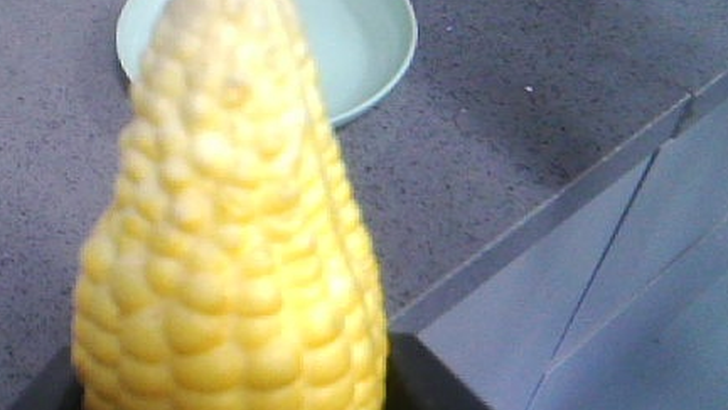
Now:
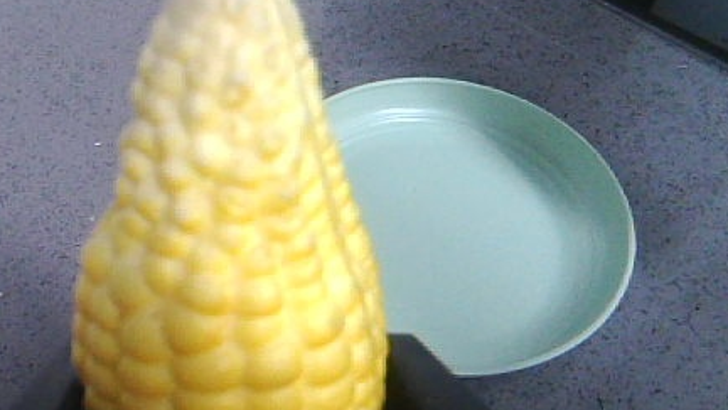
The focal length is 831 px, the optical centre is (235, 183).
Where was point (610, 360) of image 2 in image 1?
[377, 142]
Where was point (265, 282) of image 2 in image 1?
moved
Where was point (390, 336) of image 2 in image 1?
on the gripper
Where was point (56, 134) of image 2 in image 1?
out of view
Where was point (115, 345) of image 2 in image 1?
moved
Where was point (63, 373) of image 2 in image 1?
on the gripper
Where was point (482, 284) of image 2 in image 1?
hidden
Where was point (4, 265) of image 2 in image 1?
out of view
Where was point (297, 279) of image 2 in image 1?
moved
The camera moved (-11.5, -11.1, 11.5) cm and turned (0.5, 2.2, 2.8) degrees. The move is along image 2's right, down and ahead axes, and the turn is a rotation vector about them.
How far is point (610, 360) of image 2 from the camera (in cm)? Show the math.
Same point in image 1: (377, 142)
Lens distortion: small
With the camera's turn undone = (377, 142) rotated by (-0.5, -2.2, -2.8) degrees = (342, 143)
Disparity in x = 342 - 610 = -268 px
Pixels from centre = 342 - 235 = 107 px
Depth = (focal length · move right - pixels from centre · move ahead) / disparity = (831 · (-11.5) - 107 · 11.5) / (-268) = (-9556.5 - 1230.5) / (-268) = -10787 / (-268) = 40.2 cm
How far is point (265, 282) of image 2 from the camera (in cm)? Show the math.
Same point in image 1: it moved, so can't triangulate
Depth ≈ 8.5 cm
